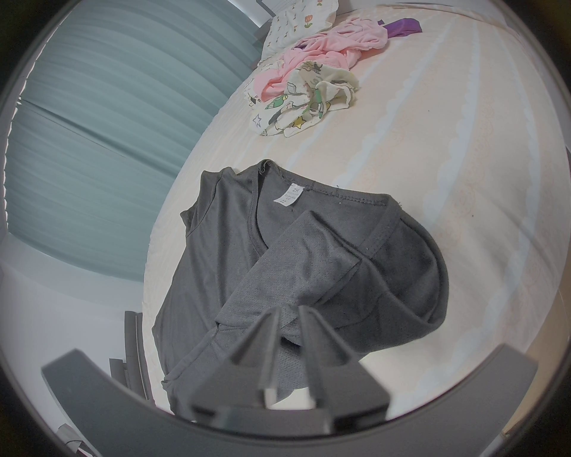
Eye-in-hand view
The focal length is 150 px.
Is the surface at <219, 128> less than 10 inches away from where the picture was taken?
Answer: no
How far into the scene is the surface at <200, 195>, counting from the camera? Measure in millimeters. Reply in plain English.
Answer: In camera coordinates, the surface at <200, 195> has a depth of 317 millimeters.
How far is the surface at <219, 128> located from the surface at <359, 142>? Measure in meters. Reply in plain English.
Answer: The straight-line distance between the surface at <219, 128> and the surface at <359, 142> is 0.684 meters.
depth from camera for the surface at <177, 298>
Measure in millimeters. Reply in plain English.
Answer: From the viewpoint of this photo, the surface at <177, 298> is 269 millimeters away.
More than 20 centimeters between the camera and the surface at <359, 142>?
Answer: no
